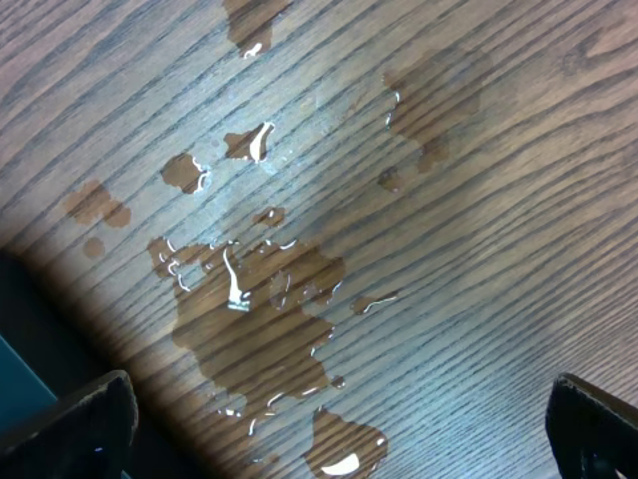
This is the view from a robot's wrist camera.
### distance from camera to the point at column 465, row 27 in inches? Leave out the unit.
7

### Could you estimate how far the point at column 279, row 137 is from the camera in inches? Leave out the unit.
7

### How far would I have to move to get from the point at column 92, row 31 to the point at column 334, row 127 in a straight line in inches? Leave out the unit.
4

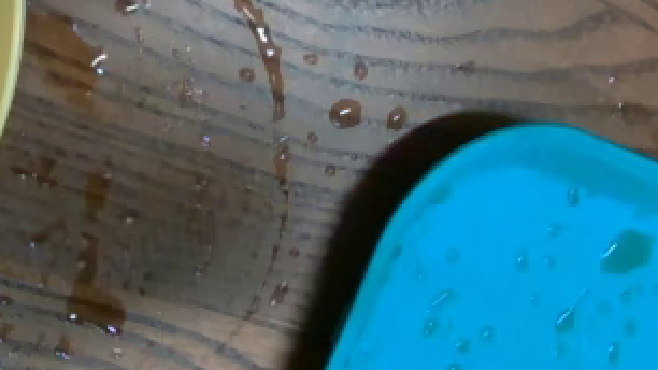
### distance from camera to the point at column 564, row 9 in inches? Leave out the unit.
8

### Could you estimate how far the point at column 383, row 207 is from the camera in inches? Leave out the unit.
8

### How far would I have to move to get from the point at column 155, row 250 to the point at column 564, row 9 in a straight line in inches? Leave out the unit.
5

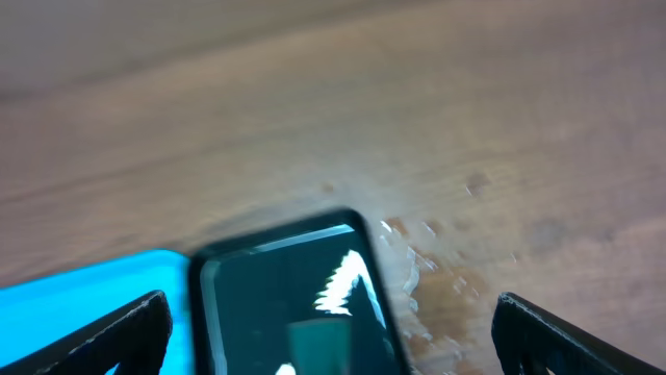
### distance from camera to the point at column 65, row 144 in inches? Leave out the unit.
17

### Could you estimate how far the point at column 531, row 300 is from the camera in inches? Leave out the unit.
13

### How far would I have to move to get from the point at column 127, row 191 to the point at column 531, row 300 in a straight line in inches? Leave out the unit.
18

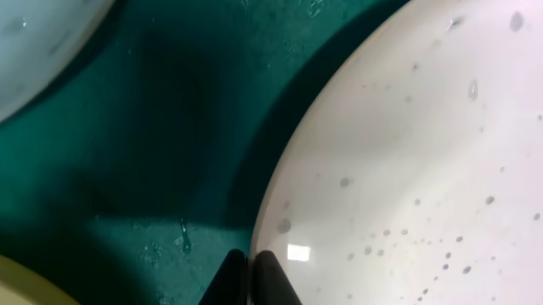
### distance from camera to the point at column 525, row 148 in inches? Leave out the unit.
5

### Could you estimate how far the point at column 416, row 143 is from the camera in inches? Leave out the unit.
4

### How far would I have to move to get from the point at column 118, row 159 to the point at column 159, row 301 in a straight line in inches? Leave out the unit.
2

